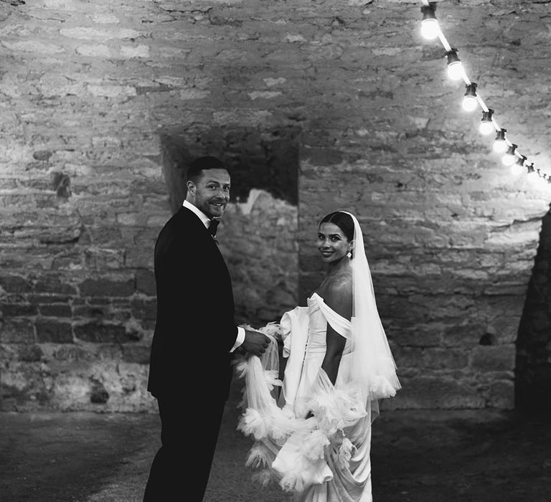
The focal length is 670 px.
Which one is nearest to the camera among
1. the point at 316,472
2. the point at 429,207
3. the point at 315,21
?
the point at 316,472

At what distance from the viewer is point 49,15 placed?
3965 millimetres

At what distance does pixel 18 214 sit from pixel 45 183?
363 millimetres

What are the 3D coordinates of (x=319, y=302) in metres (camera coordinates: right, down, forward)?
(0.20, 0.24, 3.10)

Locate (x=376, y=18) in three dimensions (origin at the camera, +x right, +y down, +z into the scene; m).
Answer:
(0.59, -1.37, 3.94)

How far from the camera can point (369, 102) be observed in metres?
4.46

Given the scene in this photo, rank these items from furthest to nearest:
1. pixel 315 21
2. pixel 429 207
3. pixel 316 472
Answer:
pixel 429 207, pixel 315 21, pixel 316 472

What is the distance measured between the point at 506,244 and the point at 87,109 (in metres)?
3.20

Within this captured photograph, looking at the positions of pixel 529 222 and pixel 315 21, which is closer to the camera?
pixel 315 21

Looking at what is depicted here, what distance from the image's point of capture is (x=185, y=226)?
3260 mm

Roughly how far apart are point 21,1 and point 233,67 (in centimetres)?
129

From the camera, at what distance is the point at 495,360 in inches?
215

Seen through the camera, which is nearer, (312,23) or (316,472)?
(316,472)

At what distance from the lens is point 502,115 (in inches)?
173

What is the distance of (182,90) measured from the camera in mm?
4402

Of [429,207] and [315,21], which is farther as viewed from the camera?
[429,207]

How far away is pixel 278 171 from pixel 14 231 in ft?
7.07

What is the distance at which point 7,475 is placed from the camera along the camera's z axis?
4.23 m

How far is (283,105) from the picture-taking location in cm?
452

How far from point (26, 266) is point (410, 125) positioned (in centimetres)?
313

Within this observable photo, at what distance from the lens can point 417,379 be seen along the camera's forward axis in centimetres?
551

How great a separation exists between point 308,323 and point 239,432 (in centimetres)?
214

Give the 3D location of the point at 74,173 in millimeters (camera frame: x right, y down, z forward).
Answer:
(-1457, -564, 4855)
